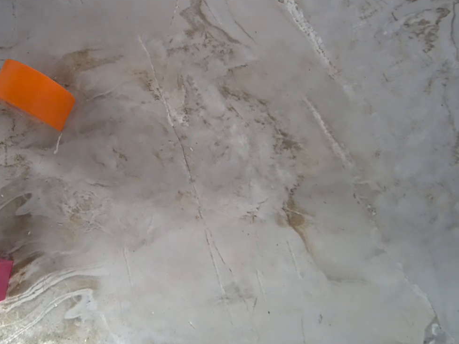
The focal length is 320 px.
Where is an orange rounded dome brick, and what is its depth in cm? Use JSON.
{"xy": [23, 88], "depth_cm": 25.5}
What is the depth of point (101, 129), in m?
0.285
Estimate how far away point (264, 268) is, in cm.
26.3
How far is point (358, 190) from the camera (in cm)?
26.7
